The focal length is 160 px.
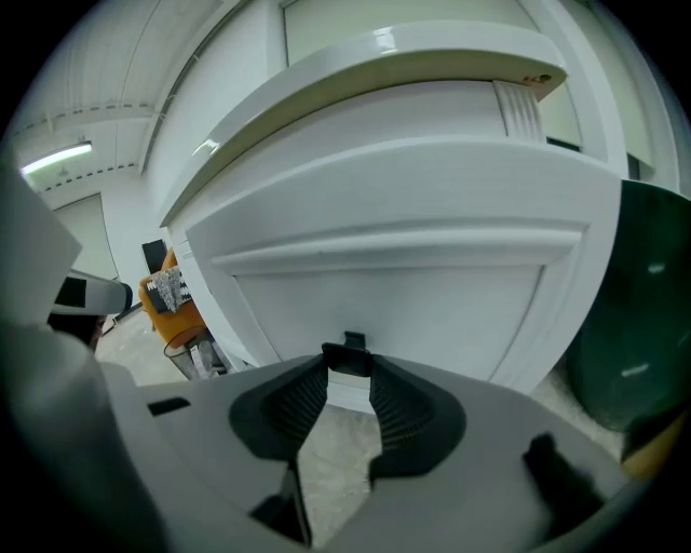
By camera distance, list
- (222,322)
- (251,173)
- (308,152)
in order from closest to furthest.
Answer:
(308,152), (251,173), (222,322)

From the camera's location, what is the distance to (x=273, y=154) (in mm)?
182

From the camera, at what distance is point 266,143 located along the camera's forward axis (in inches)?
6.94

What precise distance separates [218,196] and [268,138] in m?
0.165

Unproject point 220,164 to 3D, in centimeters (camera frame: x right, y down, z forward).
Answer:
(-21.8, -19.2, 20.5)

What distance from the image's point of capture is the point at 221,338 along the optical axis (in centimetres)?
58.2

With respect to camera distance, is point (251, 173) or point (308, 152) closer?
point (308, 152)

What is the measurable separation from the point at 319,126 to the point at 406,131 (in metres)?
0.099

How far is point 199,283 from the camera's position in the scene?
451mm

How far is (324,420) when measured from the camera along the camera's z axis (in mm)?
477

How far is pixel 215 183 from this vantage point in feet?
0.788

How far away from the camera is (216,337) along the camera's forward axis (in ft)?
2.015

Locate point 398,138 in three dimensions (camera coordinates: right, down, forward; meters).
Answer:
(0.052, -0.138, 0.131)

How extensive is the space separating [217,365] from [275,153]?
1.051m

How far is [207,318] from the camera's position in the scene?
554 mm

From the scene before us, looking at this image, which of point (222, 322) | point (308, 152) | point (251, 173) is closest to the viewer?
point (308, 152)

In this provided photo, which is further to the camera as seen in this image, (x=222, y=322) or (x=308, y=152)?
(x=222, y=322)

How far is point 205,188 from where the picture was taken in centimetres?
25.5

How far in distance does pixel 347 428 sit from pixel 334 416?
62 mm

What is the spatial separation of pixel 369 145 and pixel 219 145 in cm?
21.8

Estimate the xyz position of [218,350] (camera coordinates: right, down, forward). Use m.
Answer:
(-0.701, 0.405, 0.707)

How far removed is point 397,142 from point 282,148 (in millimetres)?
146
